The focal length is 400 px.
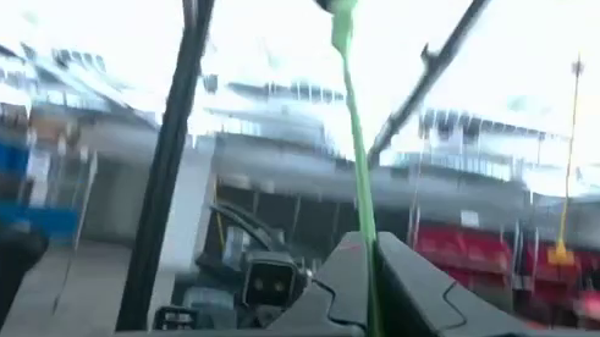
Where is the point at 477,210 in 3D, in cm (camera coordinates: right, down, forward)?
(216.1, 51.5, 462.3)

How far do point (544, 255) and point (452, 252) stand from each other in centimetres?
105.9

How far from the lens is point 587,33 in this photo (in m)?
2.93

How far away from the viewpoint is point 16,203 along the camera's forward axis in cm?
358.3

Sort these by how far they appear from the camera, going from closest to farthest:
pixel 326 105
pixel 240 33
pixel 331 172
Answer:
pixel 240 33 < pixel 326 105 < pixel 331 172

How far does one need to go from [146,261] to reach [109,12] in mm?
3542

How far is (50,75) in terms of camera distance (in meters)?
4.34

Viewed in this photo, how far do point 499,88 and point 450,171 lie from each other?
1382mm

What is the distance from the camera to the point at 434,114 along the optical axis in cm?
434.6

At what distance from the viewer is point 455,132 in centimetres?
450.8

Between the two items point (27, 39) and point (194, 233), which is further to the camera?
point (194, 233)

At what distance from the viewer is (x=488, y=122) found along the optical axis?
420.8 cm

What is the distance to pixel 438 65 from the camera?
2179mm

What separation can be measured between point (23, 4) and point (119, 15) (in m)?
0.83

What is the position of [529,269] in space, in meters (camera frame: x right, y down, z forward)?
(2.607, 1.145, 4.220)

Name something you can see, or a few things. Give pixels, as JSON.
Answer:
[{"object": "thin green stem", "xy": [356, 153]}]

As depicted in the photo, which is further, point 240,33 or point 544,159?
point 544,159

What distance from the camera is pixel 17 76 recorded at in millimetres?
4234
